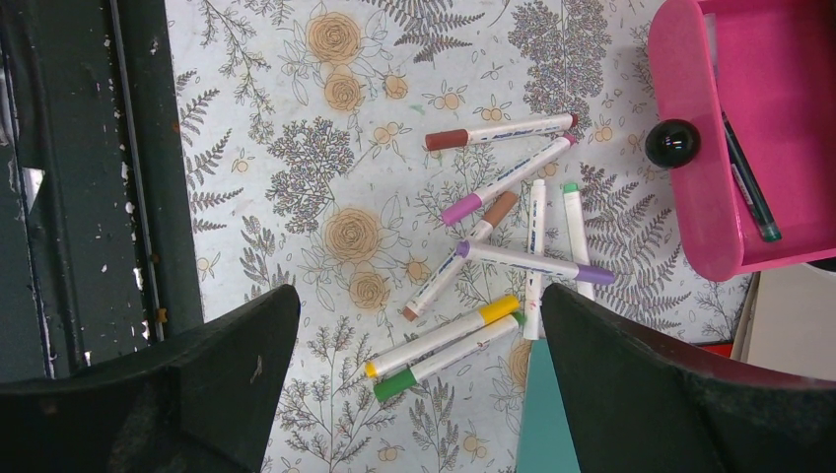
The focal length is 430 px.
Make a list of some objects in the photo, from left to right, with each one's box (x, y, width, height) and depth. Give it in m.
- marker: [365, 295, 155, 83]; 0.300 m
- marker: [374, 311, 150, 91]; 0.303 m
- marker: [402, 192, 116, 129]; 0.310 m
- marker: [425, 113, 153, 38]; 0.318 m
- marker: [442, 134, 134, 92]; 0.317 m
- marker: [456, 240, 159, 45]; 0.301 m
- teal folder: [517, 340, 64, 133]; 0.325 m
- marker: [522, 179, 24, 161]; 0.327 m
- marker: [563, 183, 31, 118]; 0.332 m
- pink plastic box: [649, 0, 187, 281]; 0.287 m
- marker: [704, 14, 78, 228]; 0.279 m

